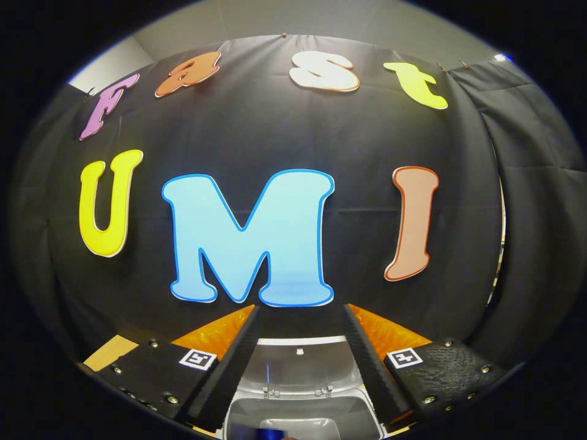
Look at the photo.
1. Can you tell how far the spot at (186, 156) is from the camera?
32.4 cm
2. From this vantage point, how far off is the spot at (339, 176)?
34.0 cm
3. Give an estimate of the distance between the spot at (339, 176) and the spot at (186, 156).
29.9 cm
